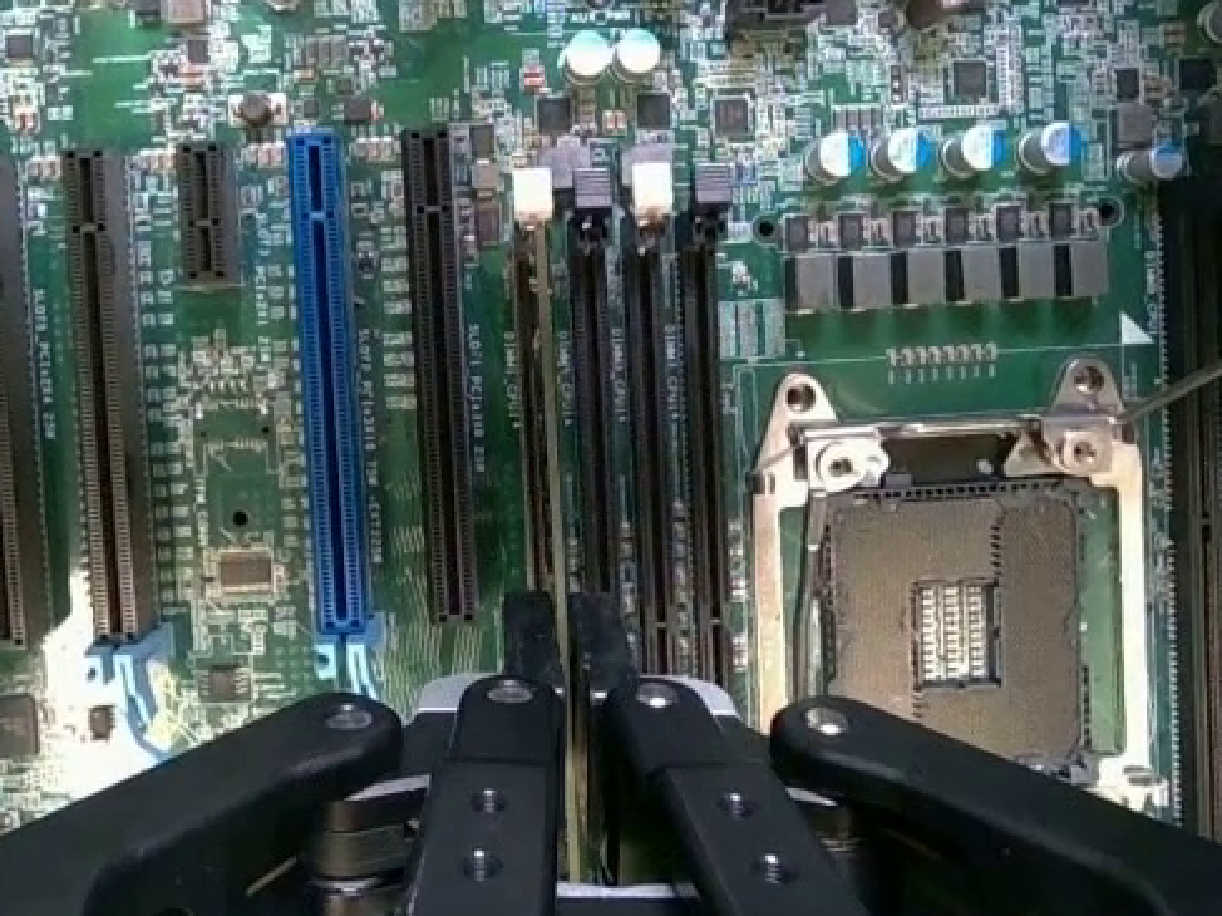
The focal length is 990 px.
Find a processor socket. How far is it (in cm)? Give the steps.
Pixel: (962, 611)
Opposite edges: (753, 589), (1147, 580)
Span in pixels = sqrt((1147 - 753)**2 + (589 - 580)**2) = 394 px
Actual span ~ 7.8 cm
Distance = focal length * actual span / span in pixels = 990 * 7.8 / 394 = 19.6 cm
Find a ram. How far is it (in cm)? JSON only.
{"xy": [535, 422], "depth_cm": 18.8}
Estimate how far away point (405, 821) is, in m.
0.101
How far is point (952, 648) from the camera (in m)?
0.190
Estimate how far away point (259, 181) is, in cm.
18.7
